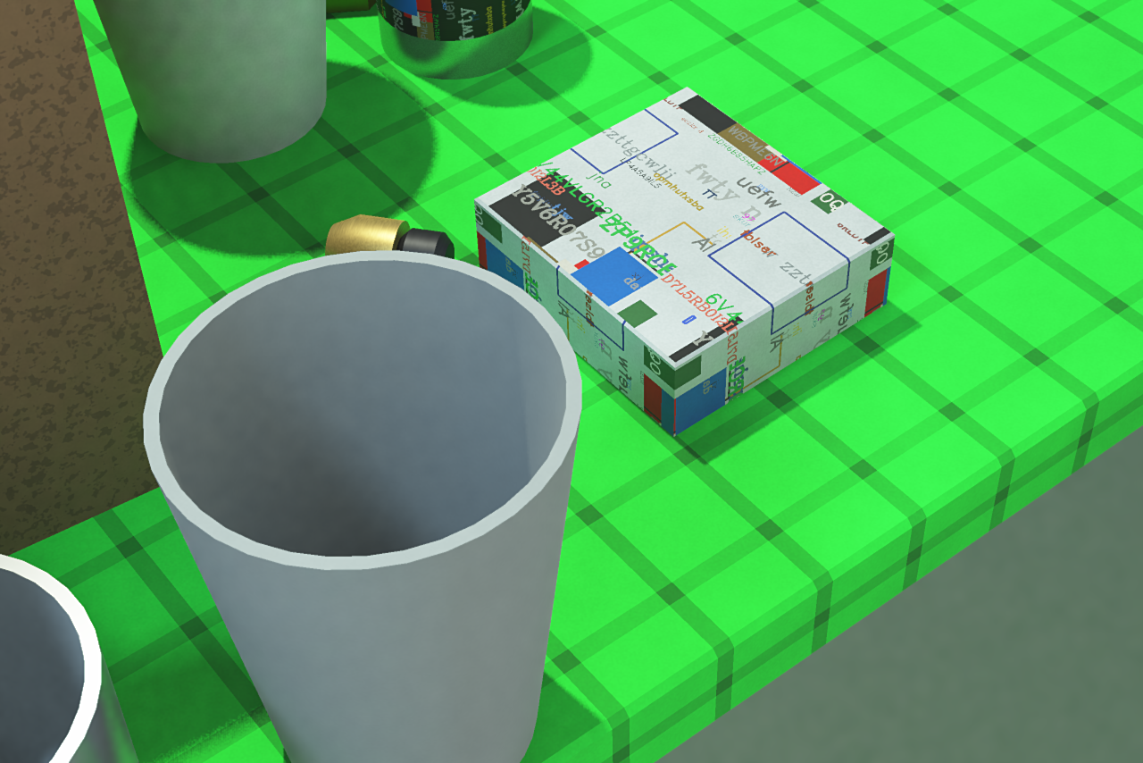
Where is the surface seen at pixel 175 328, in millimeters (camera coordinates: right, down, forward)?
(-110, -15, 542)

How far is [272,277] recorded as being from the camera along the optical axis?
0.40m

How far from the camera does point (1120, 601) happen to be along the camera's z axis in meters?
1.42

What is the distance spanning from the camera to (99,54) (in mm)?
632

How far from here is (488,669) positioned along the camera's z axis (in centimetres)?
39.1

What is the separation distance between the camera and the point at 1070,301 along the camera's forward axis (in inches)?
21.28

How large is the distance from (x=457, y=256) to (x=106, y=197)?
0.472 ft

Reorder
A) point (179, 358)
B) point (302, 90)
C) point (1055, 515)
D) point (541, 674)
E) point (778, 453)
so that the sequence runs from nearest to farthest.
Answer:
point (179, 358)
point (541, 674)
point (778, 453)
point (302, 90)
point (1055, 515)

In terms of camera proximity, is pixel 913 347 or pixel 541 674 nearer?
pixel 541 674

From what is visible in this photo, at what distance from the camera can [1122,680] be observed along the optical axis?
137.2cm

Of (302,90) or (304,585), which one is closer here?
(304,585)

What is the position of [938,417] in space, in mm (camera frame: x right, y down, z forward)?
(96, 10, 511)

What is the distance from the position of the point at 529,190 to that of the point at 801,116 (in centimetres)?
10.8

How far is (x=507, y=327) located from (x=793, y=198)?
0.16m

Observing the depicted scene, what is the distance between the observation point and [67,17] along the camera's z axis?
0.40 m

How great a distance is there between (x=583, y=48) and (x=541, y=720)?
0.847ft

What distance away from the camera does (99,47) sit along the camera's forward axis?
0.64 metres
